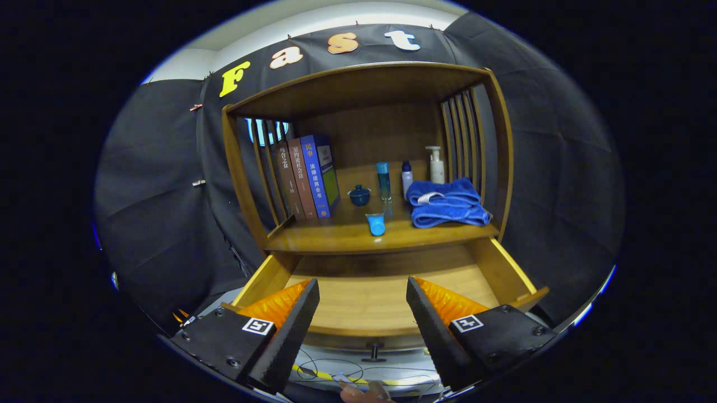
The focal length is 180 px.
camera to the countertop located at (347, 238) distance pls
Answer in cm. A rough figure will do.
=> 39 centimeters.
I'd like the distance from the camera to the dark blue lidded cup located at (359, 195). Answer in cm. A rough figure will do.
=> 55 centimeters.
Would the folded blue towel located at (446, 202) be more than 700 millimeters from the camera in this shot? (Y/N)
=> N.
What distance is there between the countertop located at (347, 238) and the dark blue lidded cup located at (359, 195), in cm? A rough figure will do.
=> 20 centimeters.
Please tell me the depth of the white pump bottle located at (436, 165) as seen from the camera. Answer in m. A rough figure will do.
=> 0.53 meters.
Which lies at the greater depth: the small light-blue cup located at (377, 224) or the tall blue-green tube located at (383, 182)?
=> The tall blue-green tube.
